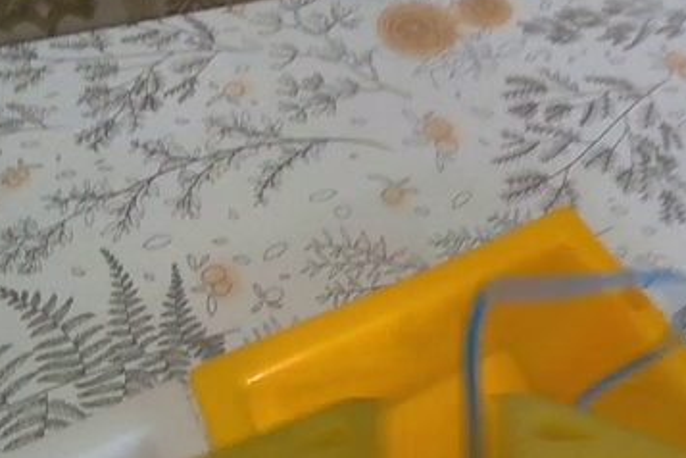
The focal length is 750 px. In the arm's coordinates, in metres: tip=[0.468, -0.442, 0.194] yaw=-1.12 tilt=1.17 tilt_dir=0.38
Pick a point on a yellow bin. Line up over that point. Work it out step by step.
Yellow bin: pixel (389, 345)
Spot straight below the gripper: below the image
Gap right in the image ≈ 0.003 m
Gap up in the image ≈ 0.061 m
Image right, in the arm's axes = (cos(yaw), sin(yaw)) = (cos(-1.12), sin(-1.12)) = (0.436, -0.900)
Image up, in the arm's axes = (-sin(yaw), cos(yaw)) = (0.900, 0.436)
Move = gap right * image right + gap up * image up = 0.003 * (0.436, -0.900) + 0.061 * (0.900, 0.436) = (0.056, 0.024) m
Goal = tip + move = (0.468, -0.442) + (0.056, 0.024) = (0.524, -0.418) m
Distance to move = sqrt(0.056^2 + 0.024^2) = 0.061 m
Lined up already (within 0.02 m)? 0.061 >= 0.02, so no
